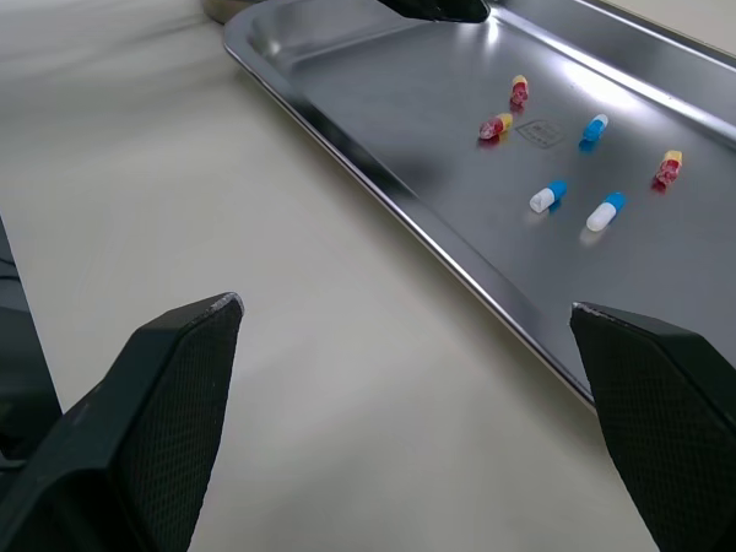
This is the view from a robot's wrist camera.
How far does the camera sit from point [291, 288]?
16.7 cm
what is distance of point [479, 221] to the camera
19.2 cm
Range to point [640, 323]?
8.2 cm
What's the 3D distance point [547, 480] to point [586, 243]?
9.7 cm
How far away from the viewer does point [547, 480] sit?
12.6 cm
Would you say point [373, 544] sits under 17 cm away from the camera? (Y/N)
Y
